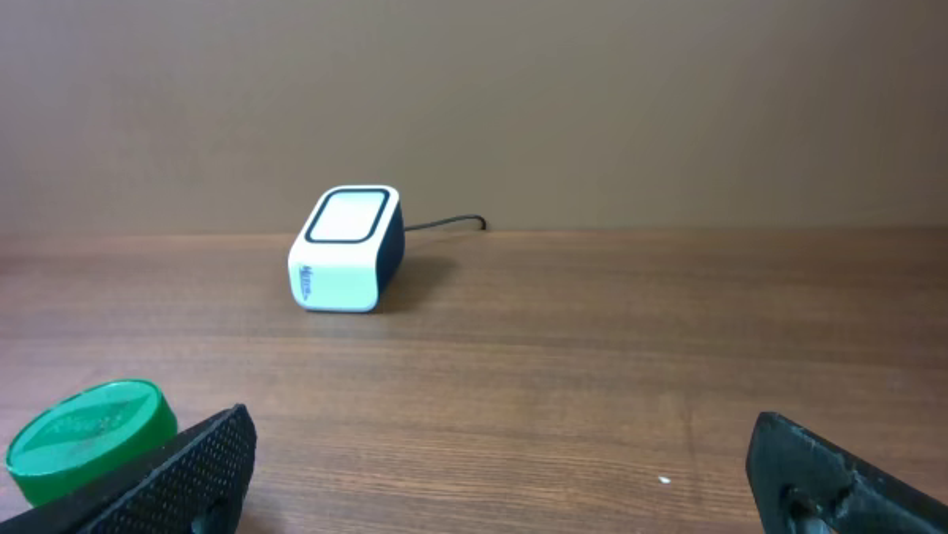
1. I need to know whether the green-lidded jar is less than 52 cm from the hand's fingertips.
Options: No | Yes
Yes
